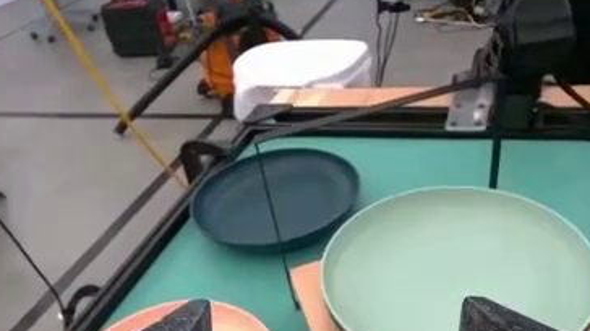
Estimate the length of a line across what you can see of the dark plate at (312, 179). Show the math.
True size ~ 19.4 cm
Edge pixels: (191, 211), (358, 190)
Apparent size = sqrt((358 - 191)**2 + (211 - 190)**2) = 168 px
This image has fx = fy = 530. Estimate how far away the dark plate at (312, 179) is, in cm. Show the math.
Depth = focal length * true size / apparent size = 530 * 19.4 / 168 = 61.2 cm
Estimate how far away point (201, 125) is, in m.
2.85
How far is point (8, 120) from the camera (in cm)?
338.9
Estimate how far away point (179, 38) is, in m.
3.85
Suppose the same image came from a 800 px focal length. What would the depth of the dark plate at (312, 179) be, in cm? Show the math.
Depth = focal length * true size / apparent size = 800 * 19.4 / 168 = 92.4 cm
